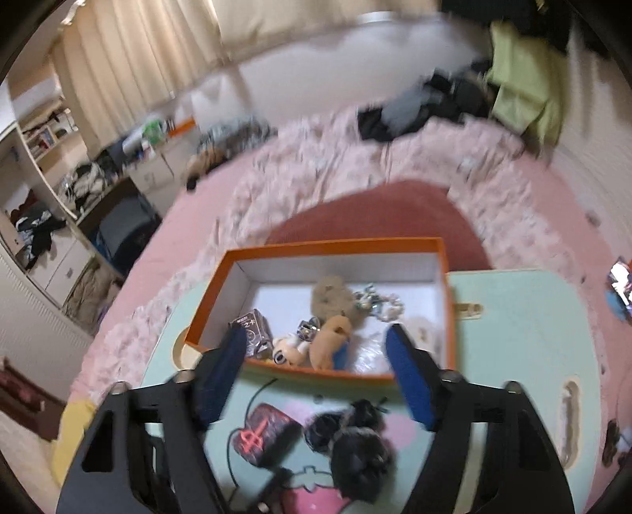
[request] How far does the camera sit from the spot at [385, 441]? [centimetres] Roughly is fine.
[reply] approx. 16 centimetres
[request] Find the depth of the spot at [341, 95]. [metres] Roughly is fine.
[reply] approx. 1.07 metres
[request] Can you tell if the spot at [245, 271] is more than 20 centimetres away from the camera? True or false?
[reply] true
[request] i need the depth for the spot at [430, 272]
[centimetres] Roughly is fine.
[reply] approx. 23 centimetres
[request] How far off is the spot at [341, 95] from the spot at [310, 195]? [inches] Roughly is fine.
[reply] approx. 33 inches
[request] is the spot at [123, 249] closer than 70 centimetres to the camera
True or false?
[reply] false
